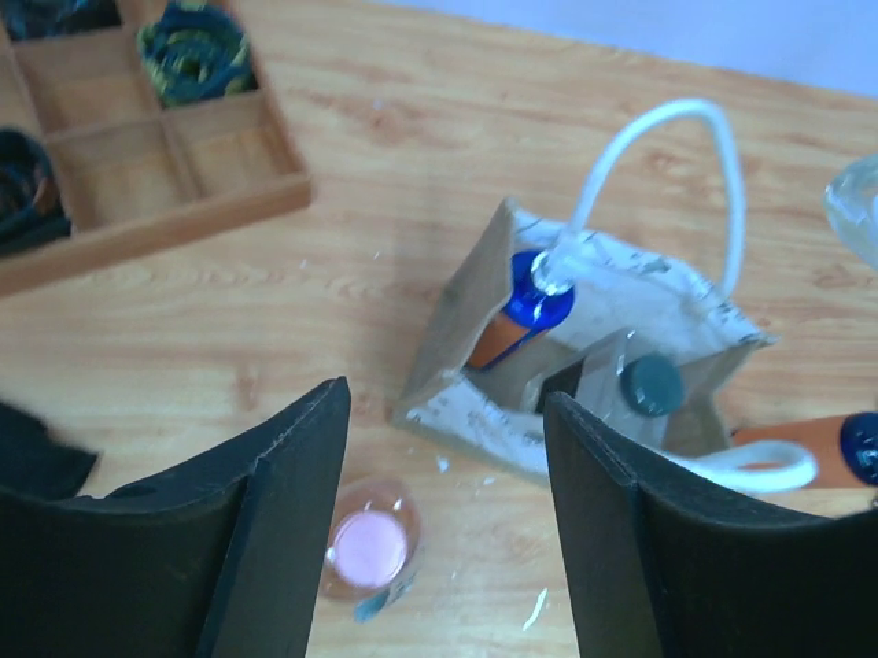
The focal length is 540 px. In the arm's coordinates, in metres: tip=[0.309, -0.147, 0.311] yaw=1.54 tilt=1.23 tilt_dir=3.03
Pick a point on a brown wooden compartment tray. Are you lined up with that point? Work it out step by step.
Brown wooden compartment tray: pixel (154, 178)
Where the gripper would land, going straight down: (357, 479)
Offset right in the image ≈ -0.191 m
Offset up in the image ≈ 0.235 m
Image right, in the arm's axes = (cos(yaw), sin(yaw)) = (cos(1.54), sin(1.54)) = (0.031, 1.000)
Image up, in the arm's axes = (-sin(yaw), cos(yaw)) = (-1.000, 0.031)
Move = offset right * image right + offset up * image up = -0.191 * (0.031, 1.000) + 0.235 * (-1.000, 0.031) = (-0.241, -0.184) m
New position = tip + move = (0.309, -0.147) + (-0.241, -0.184) = (0.068, -0.331) m
Distance to move = sqrt((-0.241)^2 + (-0.184)^2) = 0.303 m
Lined up (within 0.02 m)? 0.303 >= 0.02, so no
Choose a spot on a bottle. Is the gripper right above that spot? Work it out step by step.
Bottle: pixel (376, 535)
Where the gripper would land, going straight down: (357, 479)
Offset right in the image ≈ -0.005 m (measured in the arm's xy plane; from this camera angle, the point appears right of the landing spot)
Offset up in the image ≈ -0.037 m
Image right, in the arm's axes = (cos(yaw), sin(yaw)) = (cos(1.54), sin(1.54)) = (0.031, 1.000)
Image up, in the arm's axes = (-sin(yaw), cos(yaw)) = (-1.000, 0.031)
Move = offset right * image right + offset up * image up = -0.005 * (0.031, 1.000) + (-0.037) * (-1.000, 0.031) = (0.037, -0.006) m
New position = tip + move = (0.309, -0.147) + (0.037, -0.006) = (0.346, -0.153) m
Distance to move = sqrt(0.037^2 + (-0.006)^2) = 0.037 m
Lined up (within 0.02 m)? 0.037 >= 0.02, so no
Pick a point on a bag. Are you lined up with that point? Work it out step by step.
Bag: pixel (635, 288)
Where the gripper would land, going straight down: (357, 479)
Offset right in the image ≈ 0.182 m
Offset up in the image ≈ 0.136 m
Image right, in the arm's axes = (cos(yaw), sin(yaw)) = (cos(1.54), sin(1.54)) = (0.031, 1.000)
Image up, in the arm's axes = (-sin(yaw), cos(yaw)) = (-1.000, 0.031)
Move = offset right * image right + offset up * image up = 0.182 * (0.031, 1.000) + 0.136 * (-1.000, 0.031) = (-0.130, 0.186) m
New position = tip + move = (0.309, -0.147) + (-0.130, 0.186) = (0.179, 0.039) m
Distance to move = sqrt((-0.130)^2 + 0.186^2) = 0.227 m
Lined up (within 0.02 m)? 0.227 >= 0.02, so no
